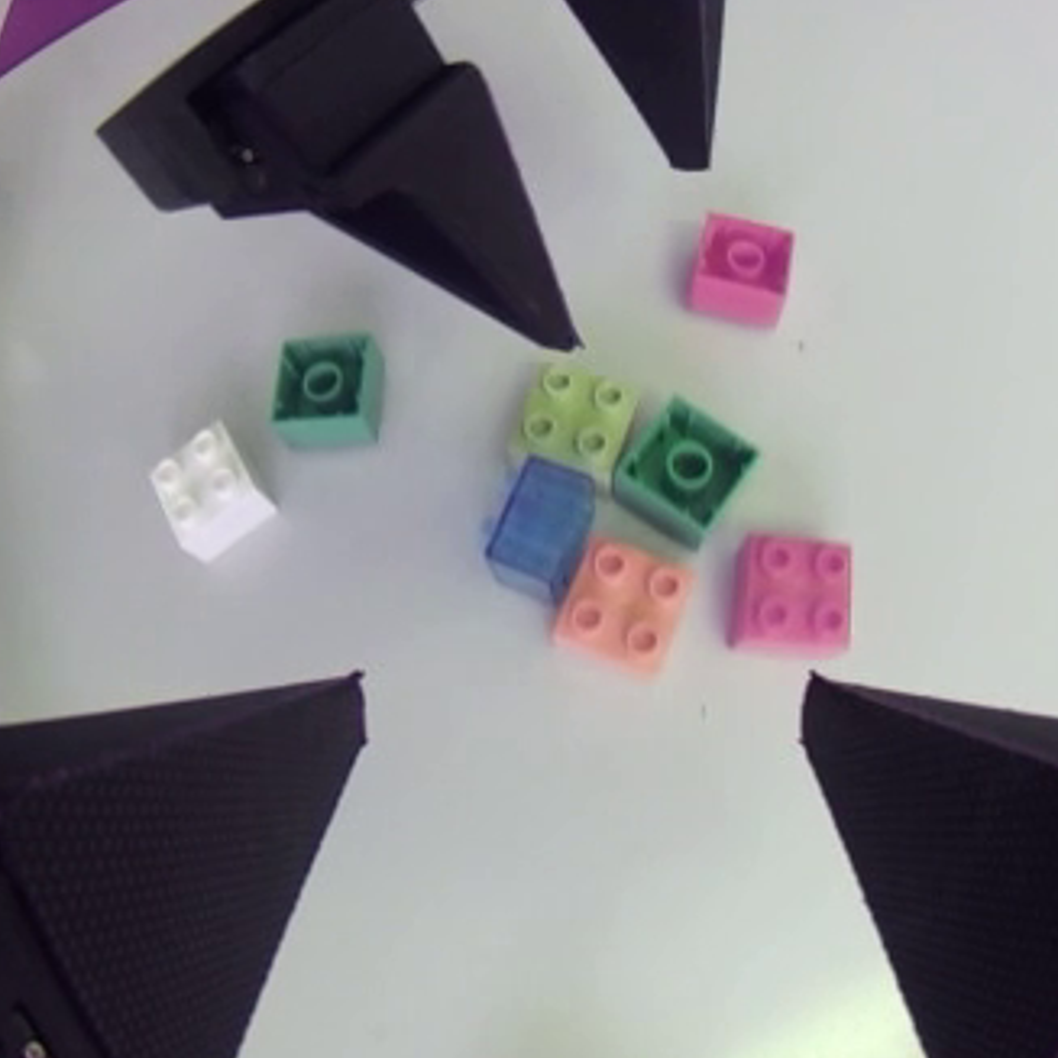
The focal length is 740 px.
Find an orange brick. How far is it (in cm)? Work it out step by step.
Location: (616, 603)
Endpoints: (603, 658), (643, 552)
Span in pixels = sqrt((643 - 603)**2 + (658 - 552)**2) = 113 px
Real span ~ 3.1 cm
Depth = focal length * real span / span in pixels = 740 * 3.1 / 113 = 20.3 cm
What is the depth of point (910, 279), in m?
0.259
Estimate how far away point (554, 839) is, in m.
0.194
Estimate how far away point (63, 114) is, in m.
0.316
